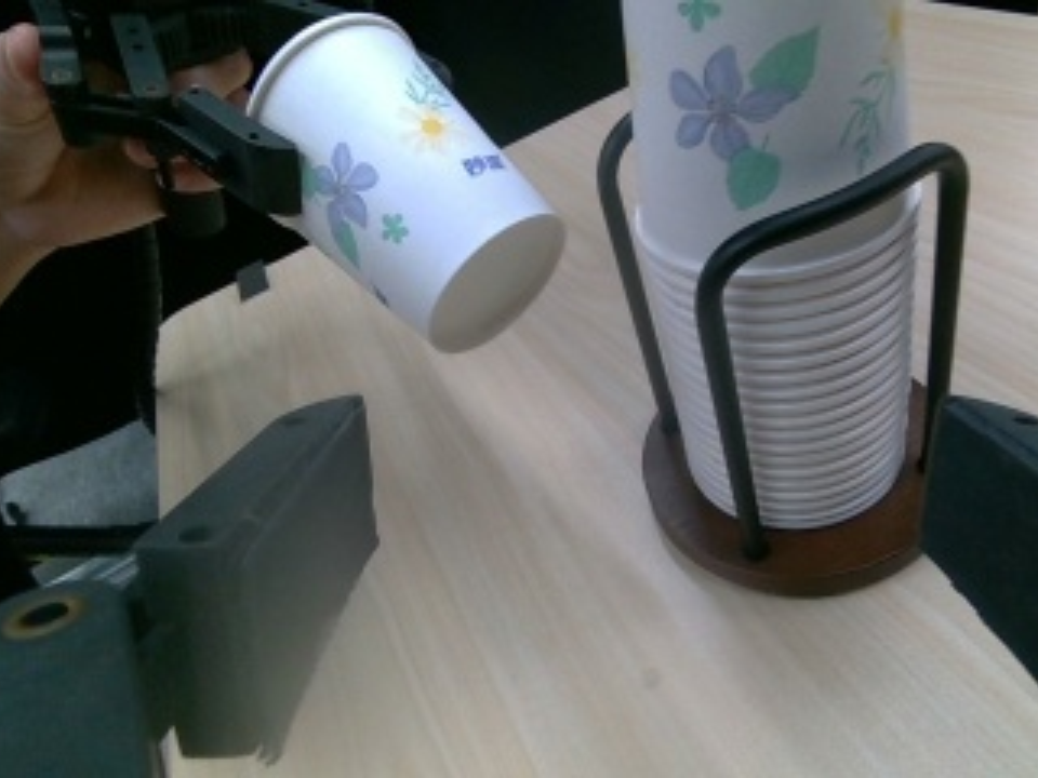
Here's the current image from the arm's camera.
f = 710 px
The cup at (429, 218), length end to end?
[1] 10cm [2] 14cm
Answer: 1
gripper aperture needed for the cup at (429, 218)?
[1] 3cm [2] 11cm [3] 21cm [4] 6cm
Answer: 4
